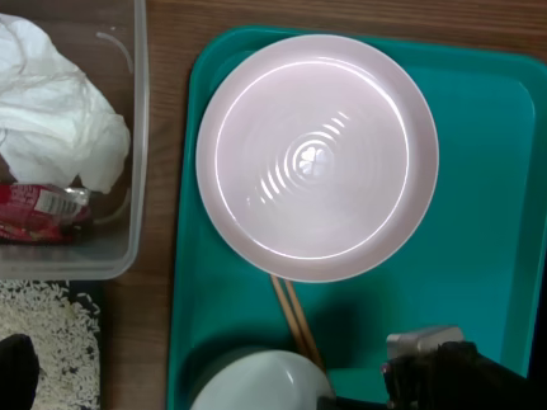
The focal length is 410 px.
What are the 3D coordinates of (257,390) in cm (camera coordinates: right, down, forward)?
(-1.4, 15.4, 34.0)

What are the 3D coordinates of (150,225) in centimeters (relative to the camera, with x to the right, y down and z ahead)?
(-9.9, 1.6, 32.3)

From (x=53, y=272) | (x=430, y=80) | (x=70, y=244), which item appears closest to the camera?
(x=53, y=272)

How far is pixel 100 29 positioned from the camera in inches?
11.90

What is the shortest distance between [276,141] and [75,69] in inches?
6.20

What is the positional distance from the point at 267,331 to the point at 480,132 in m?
0.243

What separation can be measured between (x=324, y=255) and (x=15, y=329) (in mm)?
253

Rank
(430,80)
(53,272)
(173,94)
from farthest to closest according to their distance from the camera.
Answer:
(430,80)
(173,94)
(53,272)

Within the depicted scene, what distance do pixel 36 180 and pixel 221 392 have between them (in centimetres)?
22.5

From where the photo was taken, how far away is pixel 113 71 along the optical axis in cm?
30.8

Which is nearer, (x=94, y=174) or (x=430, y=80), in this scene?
(x=94, y=174)

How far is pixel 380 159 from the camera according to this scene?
0.340 meters

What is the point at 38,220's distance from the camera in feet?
0.947

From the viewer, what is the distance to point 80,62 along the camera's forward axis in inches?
11.94

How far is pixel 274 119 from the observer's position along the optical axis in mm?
324

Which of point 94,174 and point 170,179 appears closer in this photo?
point 94,174

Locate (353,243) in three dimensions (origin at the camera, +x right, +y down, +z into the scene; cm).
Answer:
(6.4, 3.1, 34.2)

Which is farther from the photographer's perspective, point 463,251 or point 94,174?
point 463,251

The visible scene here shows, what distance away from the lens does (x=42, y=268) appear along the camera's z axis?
22.1 centimetres

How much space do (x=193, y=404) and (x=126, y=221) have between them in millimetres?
154

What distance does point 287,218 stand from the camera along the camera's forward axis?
13.11 inches

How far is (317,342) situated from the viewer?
350mm

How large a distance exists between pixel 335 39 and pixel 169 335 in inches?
10.43
